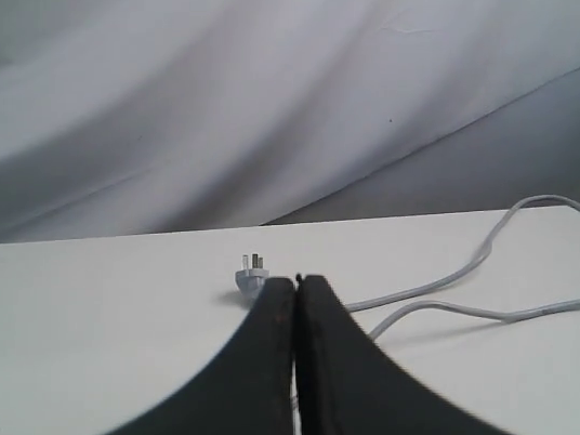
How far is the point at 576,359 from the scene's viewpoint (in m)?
0.436

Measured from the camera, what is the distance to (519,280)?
1.801 feet

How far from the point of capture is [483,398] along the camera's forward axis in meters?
0.404

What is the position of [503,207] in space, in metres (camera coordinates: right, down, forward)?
(0.402, -0.020, 1.007)

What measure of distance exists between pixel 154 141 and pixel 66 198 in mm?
178

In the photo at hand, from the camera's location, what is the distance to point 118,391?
443mm

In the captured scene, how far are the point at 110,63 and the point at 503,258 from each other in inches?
25.10

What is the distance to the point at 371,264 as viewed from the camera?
601 millimetres

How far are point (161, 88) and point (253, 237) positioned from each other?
1.066 feet

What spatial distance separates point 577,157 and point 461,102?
0.255 m

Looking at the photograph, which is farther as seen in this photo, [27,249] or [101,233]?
[101,233]

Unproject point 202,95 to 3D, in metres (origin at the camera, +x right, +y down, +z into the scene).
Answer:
(-0.142, -0.198, 0.861)

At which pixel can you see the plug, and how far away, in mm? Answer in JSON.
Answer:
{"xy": [251, 276], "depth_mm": 536}

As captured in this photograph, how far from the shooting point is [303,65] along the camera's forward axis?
86.0cm

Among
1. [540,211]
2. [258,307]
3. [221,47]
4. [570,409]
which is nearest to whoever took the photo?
[258,307]

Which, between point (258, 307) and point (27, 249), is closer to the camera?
point (258, 307)

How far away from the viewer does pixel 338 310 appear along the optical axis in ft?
0.329

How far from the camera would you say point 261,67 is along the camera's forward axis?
85.4 cm
